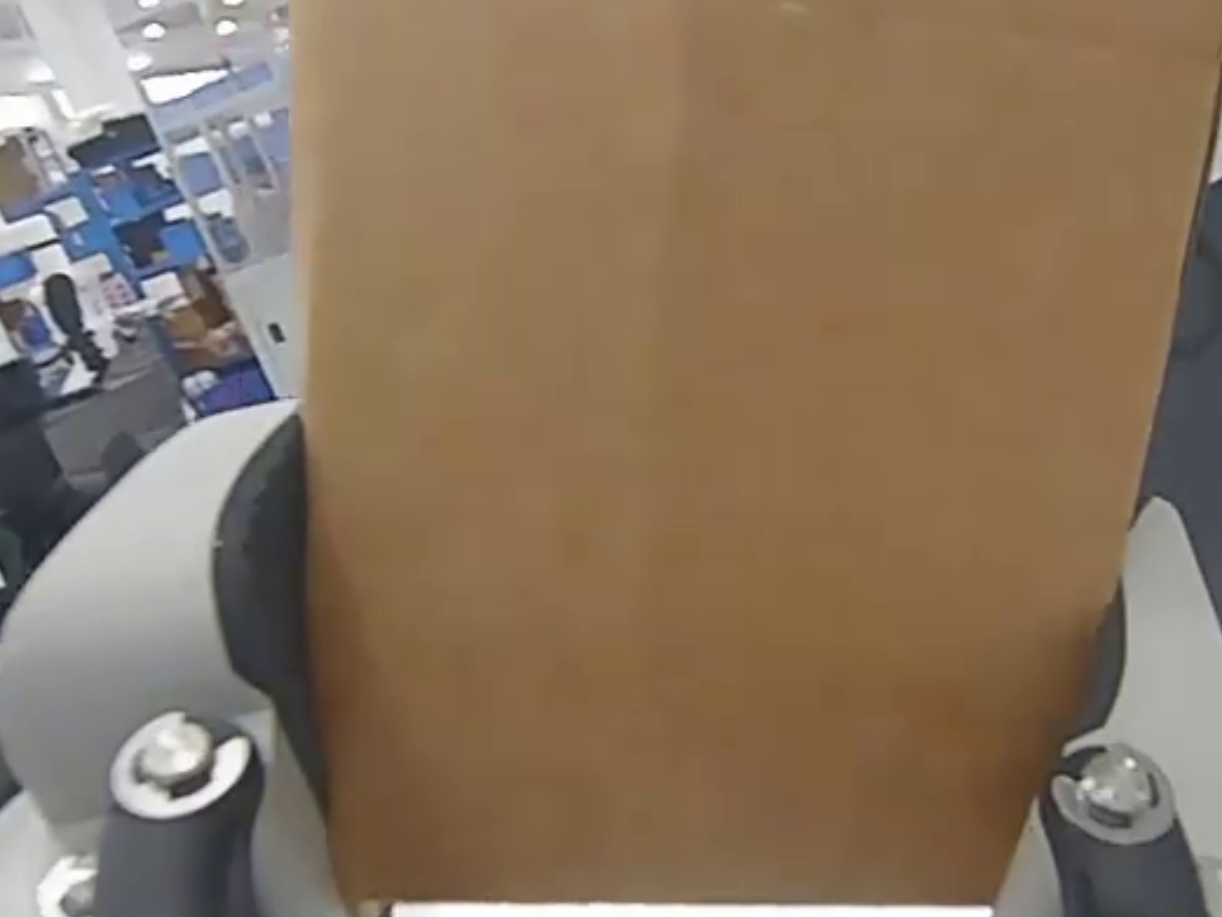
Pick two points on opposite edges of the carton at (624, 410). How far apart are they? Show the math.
True size: about 7.9 cm
Edges: (301, 420), (1159, 395)
Size in pixels = sqrt((1159 - 301)^2 + (420 - 395)^2) = 858 px
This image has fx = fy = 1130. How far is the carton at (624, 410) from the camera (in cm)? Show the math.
Depth = focal length * true size / size in pixels = 1130 * 7.9 / 858 = 10.4 cm
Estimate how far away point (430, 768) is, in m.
0.113
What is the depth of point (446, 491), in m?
0.104
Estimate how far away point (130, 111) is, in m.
6.422
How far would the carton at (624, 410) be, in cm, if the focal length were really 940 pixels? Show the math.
Depth = focal length * true size / size in pixels = 940 * 7.9 / 858 = 8.7 cm
